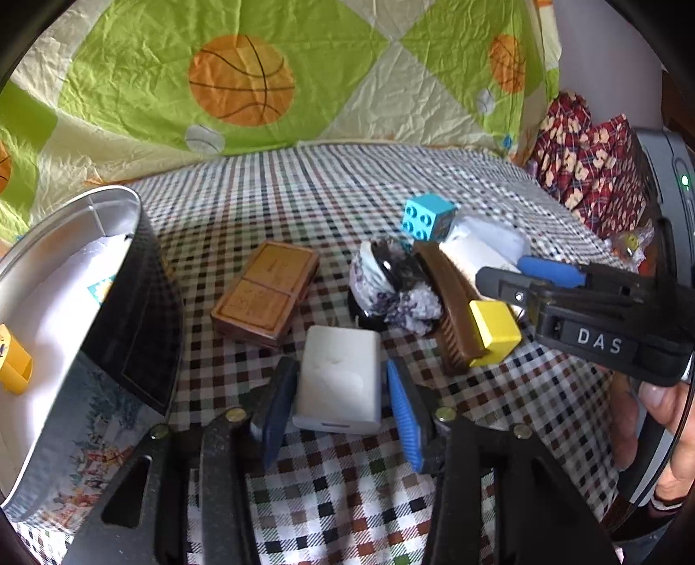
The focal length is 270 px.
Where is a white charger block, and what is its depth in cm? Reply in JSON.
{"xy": [339, 387], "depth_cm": 10.8}
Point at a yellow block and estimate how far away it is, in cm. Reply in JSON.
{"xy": [498, 328], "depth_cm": 12.2}
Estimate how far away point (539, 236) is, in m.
0.26
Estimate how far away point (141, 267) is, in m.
0.10
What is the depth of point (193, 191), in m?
0.28
